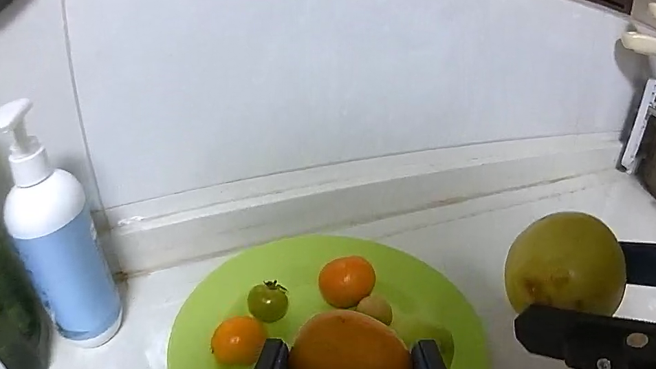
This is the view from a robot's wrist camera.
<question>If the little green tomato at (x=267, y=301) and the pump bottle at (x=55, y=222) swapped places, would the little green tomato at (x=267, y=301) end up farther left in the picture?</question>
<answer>yes</answer>
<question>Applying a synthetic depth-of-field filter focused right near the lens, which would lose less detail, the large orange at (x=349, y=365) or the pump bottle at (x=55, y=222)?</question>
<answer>the large orange</answer>
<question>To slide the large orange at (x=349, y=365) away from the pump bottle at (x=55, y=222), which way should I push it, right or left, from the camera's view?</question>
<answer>right</answer>
